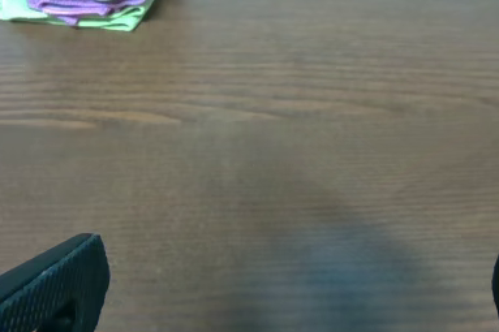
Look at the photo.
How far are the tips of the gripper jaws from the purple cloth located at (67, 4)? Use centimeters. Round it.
37
